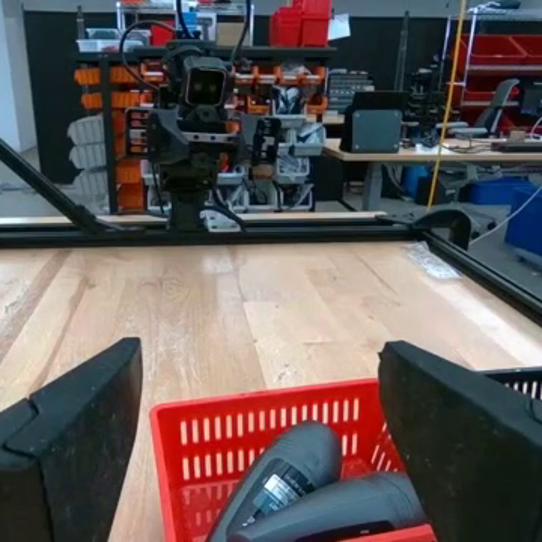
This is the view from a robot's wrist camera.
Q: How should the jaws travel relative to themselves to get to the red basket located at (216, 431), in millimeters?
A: left 7, then down 138, then forward 147
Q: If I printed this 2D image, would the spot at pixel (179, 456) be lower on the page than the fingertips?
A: yes
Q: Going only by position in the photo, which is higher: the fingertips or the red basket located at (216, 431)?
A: the fingertips
